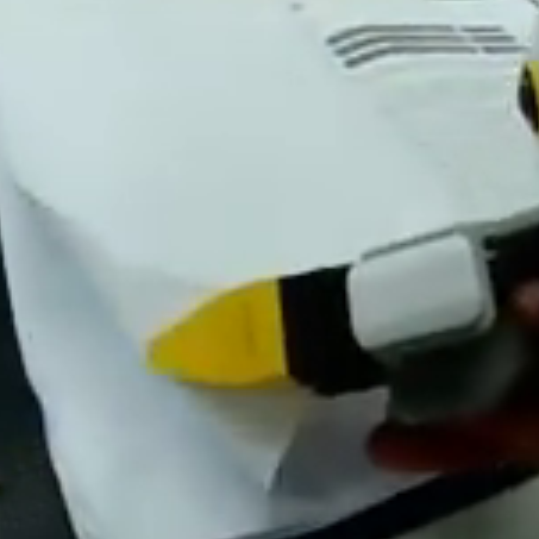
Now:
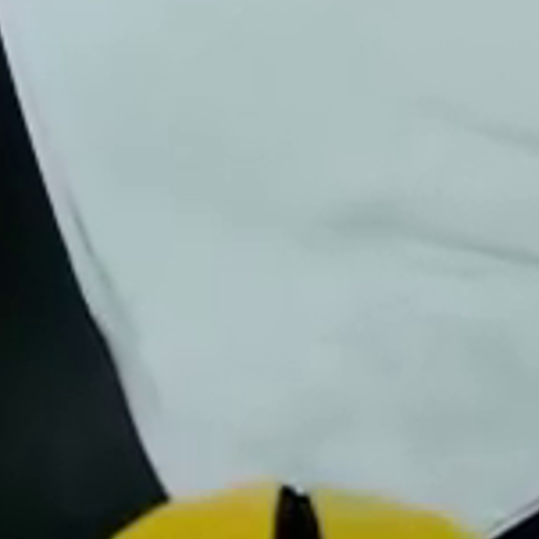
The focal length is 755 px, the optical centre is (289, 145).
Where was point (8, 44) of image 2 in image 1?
[0, 212]
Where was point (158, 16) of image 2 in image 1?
[102, 206]
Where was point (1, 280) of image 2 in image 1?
out of view
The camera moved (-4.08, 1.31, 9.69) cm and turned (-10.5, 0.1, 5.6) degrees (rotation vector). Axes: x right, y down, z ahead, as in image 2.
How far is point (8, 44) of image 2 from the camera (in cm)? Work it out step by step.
Match in image 1: (0, 212)
Lens distortion: too large to triangulate
Estimated depth: about 20.1 cm
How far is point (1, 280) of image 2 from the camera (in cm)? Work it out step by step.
Match in image 1: out of view, so can't triangulate
Estimated depth: about 15.2 cm
